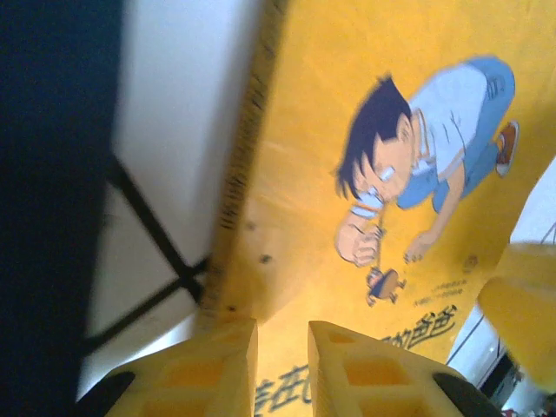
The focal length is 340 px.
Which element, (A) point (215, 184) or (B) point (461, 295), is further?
(B) point (461, 295)

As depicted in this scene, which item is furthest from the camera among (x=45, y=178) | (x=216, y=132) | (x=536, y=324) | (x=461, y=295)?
(x=461, y=295)

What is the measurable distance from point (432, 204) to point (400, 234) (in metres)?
0.02

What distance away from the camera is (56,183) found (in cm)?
6.7

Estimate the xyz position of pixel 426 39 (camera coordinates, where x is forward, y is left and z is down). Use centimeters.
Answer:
(9.9, -4.4, -5.0)

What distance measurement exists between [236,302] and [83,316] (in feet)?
0.12

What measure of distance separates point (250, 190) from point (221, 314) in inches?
1.46

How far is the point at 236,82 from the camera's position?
0.09 meters

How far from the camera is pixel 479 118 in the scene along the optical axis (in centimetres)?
12.4

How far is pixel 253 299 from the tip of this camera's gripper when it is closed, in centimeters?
1.3

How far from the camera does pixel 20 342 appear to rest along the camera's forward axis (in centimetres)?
7.2

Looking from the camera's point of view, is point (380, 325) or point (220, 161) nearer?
point (220, 161)

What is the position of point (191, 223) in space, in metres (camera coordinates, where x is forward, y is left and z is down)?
(0.089, 0.022, 0.003)

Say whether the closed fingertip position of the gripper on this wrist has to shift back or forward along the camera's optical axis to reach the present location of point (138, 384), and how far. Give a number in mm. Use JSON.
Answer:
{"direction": "back", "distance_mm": 33}

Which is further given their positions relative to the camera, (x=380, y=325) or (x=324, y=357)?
(x=380, y=325)

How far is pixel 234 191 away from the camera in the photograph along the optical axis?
0.292 ft

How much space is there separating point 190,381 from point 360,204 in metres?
0.07

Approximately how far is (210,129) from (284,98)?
2.0cm

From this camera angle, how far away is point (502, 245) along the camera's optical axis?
0.17 m

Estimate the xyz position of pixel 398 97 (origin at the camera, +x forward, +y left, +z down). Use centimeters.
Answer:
(10.2, -3.6, -3.4)

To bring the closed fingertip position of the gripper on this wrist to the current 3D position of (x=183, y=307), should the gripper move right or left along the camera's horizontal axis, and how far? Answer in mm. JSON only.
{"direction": "left", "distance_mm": 27}

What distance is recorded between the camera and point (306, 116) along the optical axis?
0.09m

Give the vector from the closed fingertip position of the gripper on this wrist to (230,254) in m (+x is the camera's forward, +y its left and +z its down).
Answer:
(-0.002, 0.014, -0.023)

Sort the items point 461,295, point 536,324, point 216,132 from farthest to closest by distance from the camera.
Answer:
point 461,295 > point 536,324 > point 216,132

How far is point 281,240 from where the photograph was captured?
3.80 inches

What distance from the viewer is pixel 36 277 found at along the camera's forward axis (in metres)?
0.07
